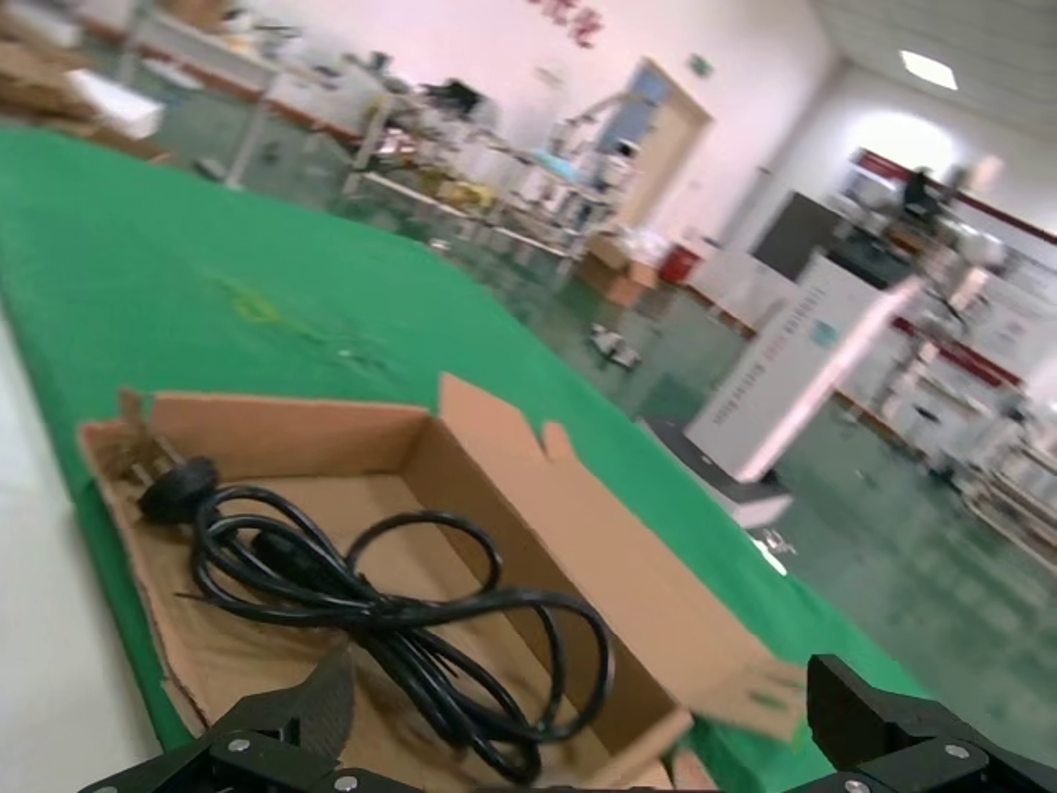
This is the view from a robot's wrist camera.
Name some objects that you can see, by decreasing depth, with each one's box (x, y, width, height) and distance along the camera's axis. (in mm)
- red bin: [659, 245, 41, 39]; 6669 mm
- brown door: [618, 91, 91, 135]; 6176 mm
- ceiling light: [900, 51, 58, 40]; 5756 mm
- brown cardboard box: [576, 236, 81, 71]; 5573 mm
- white robot pedestal: [642, 249, 280, 280]; 2190 mm
- brown cardboard box: [76, 124, 96, 40]; 1539 mm
- open cardboard box: [81, 375, 723, 413]; 385 mm
- black power cable: [140, 458, 474, 327]; 304 mm

